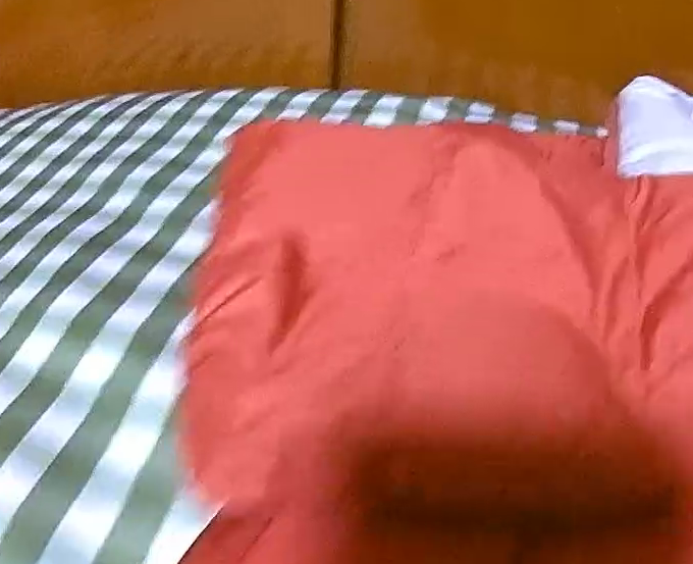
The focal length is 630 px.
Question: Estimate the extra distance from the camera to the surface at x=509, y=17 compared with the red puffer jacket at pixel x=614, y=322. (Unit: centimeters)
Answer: About 24.9 centimeters.

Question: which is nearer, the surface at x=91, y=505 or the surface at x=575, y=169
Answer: The surface at x=91, y=505.

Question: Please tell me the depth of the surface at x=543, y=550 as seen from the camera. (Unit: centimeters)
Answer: About 13.4 centimeters.

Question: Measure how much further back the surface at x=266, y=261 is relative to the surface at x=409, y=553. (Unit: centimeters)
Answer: About 5.3 centimeters.

